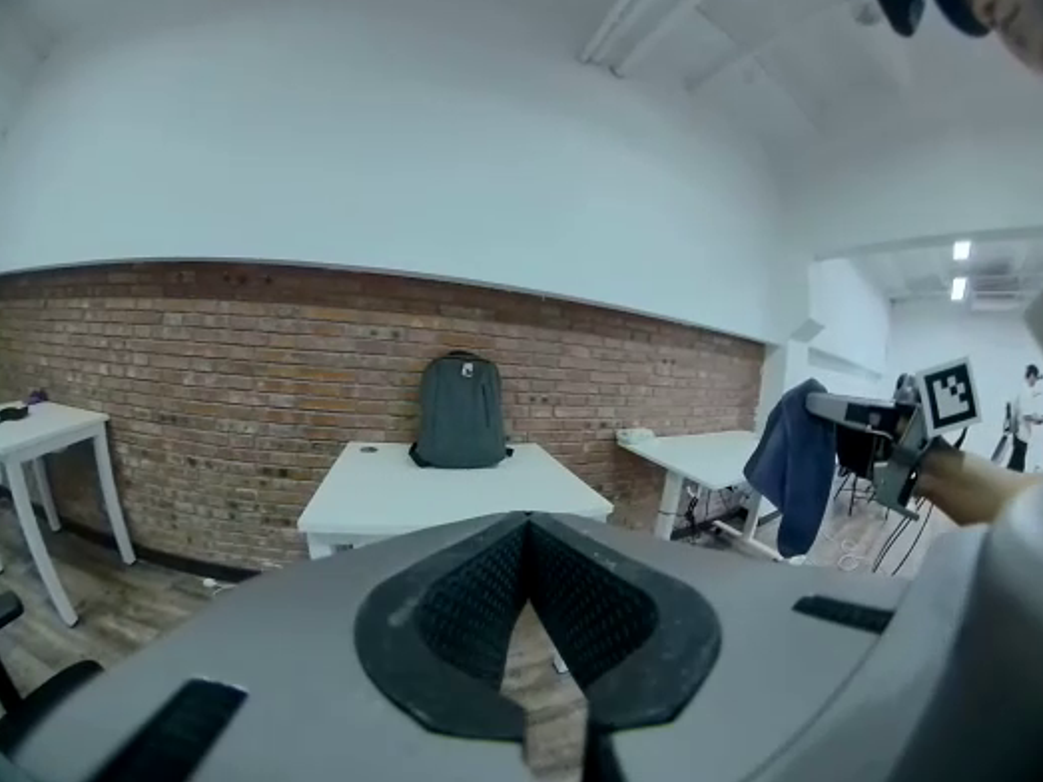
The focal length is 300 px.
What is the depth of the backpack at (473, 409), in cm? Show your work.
Physical size ≈ 29.2 cm
Edge pixels: (419, 409), (503, 409)
Size in the image = 503 − 419 = 84 px
Distance from the camera = focal length × physical size ÷ size in the image = 300 × 29.2 ÷ 84 = 104.3 cm
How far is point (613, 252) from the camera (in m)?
1.244
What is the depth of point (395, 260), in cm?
97.6
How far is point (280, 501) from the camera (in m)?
1.005
